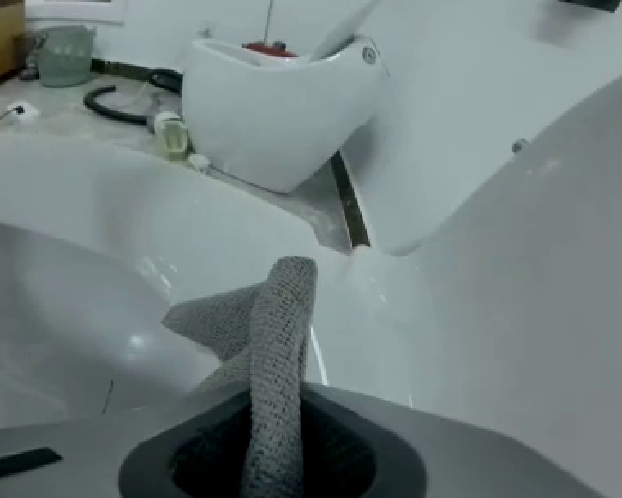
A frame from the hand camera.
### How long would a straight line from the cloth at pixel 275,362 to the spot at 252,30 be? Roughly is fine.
169 cm

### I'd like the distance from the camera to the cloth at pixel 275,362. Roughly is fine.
9 cm

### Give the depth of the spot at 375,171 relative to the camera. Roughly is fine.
102 cm

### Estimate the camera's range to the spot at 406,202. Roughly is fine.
79 cm

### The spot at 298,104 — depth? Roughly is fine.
70 cm

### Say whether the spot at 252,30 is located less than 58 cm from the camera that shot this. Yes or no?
no

